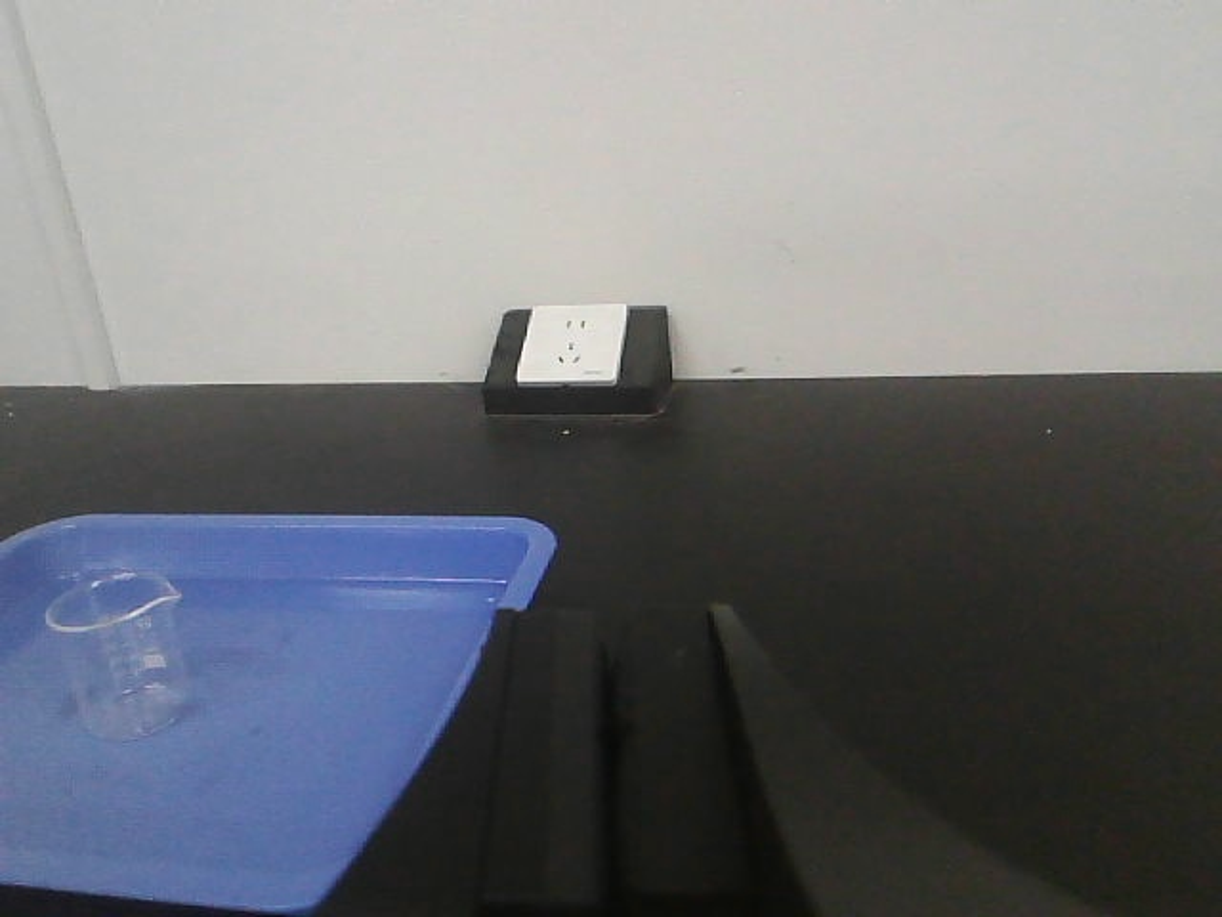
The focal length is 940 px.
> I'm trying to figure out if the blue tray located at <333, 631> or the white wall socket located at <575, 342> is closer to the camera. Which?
blue tray
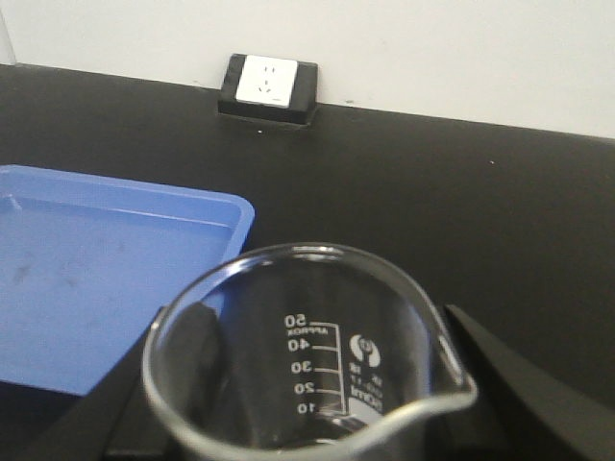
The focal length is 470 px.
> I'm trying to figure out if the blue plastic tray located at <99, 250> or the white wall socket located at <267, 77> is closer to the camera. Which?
blue plastic tray
